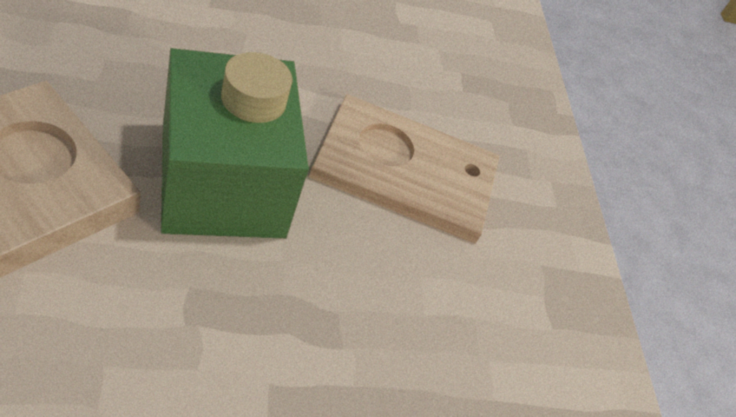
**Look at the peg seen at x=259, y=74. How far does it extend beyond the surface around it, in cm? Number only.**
1.4

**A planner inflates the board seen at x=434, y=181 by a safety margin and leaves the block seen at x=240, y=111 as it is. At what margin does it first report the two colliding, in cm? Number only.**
1.4

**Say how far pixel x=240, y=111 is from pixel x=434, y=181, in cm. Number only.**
10.9

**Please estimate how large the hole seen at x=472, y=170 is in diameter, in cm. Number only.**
0.8

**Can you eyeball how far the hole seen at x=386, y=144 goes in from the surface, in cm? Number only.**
0.4

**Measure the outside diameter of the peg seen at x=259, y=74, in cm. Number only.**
2.7

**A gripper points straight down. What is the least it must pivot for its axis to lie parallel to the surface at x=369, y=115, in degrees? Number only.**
90

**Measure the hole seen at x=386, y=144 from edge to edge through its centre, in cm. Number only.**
2.8

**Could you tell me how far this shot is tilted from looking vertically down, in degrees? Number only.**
42

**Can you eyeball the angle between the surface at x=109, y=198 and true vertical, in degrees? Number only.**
89

